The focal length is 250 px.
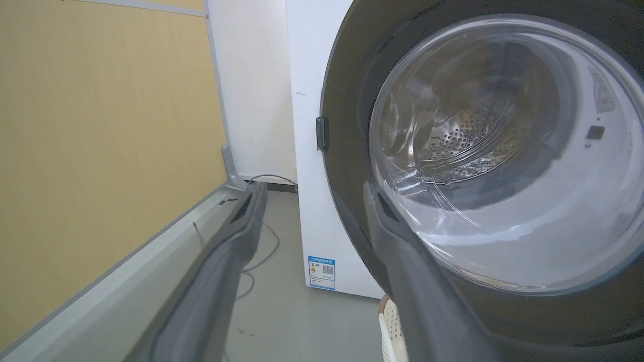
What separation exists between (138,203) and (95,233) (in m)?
0.137

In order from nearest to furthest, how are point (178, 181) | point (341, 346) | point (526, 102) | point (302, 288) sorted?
1. point (526, 102)
2. point (341, 346)
3. point (302, 288)
4. point (178, 181)

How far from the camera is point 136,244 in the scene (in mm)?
770

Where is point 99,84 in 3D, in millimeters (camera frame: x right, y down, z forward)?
(-572, -234, 614)

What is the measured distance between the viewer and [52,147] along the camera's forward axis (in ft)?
1.759

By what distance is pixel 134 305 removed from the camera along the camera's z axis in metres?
0.680

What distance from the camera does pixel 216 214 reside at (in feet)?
3.532

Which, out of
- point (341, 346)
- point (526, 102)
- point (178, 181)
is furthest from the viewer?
point (178, 181)

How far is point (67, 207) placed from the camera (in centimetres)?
57.9

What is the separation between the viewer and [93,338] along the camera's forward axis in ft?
1.922

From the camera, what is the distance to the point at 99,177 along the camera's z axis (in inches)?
25.35

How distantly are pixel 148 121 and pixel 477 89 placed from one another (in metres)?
0.881

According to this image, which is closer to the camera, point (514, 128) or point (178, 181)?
point (514, 128)

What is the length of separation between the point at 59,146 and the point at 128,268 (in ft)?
1.365

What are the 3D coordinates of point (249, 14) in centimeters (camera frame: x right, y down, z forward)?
(-26.4, -60.2, 90.9)

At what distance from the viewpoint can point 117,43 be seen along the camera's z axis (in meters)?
0.638

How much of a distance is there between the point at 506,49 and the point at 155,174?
0.965m

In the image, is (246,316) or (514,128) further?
(246,316)

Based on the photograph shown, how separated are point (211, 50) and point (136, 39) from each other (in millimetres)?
314

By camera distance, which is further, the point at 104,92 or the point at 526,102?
the point at 104,92

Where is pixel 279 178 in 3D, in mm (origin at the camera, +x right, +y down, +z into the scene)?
(-195, 21, 1192)

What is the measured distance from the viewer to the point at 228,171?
116.6 cm

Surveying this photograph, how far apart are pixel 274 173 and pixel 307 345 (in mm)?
770
